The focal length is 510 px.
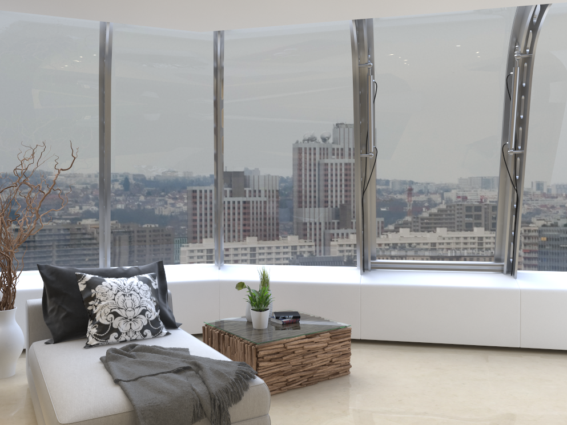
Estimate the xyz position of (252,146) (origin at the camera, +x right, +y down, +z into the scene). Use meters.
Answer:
(-0.35, -0.73, 5.60)

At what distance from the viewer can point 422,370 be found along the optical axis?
4.43m

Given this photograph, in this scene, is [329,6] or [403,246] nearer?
[329,6]

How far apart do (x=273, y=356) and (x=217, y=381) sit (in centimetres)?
106

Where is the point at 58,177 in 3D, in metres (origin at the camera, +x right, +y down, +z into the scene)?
(-2.32, -0.36, 5.23)

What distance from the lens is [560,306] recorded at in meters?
4.85

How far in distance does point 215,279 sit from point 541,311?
131 inches

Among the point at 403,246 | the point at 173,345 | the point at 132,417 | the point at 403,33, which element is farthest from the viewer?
the point at 403,246

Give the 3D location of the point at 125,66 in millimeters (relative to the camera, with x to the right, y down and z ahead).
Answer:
(-1581, -1467, 5081)

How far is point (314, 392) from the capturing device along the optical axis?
3921mm

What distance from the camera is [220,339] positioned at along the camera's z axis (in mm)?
4221

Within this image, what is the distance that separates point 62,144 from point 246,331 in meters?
2.75

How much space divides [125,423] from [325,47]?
3.86 meters

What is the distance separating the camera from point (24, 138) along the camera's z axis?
5.01 m

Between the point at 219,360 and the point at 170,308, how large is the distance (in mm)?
1441

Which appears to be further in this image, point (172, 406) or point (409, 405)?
point (409, 405)

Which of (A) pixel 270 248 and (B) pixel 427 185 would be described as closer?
(B) pixel 427 185

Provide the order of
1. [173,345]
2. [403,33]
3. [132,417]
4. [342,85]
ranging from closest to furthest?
[132,417] → [173,345] → [403,33] → [342,85]

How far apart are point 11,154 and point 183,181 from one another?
5.64 ft

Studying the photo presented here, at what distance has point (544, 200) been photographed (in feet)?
16.9

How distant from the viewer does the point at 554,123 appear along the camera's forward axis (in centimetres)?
492

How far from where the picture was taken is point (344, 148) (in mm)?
5401

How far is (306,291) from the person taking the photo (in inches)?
212
